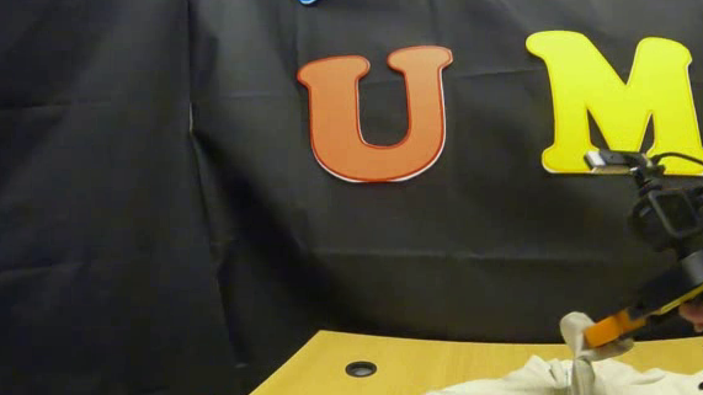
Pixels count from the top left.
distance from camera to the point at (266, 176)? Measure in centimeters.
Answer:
75.9cm
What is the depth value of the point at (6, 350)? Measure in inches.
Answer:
18.5in
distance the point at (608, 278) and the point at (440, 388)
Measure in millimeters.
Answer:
371mm
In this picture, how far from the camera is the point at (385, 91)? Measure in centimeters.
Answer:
70.8cm
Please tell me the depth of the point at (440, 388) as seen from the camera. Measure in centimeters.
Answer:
47.6cm
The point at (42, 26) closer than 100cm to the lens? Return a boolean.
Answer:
true
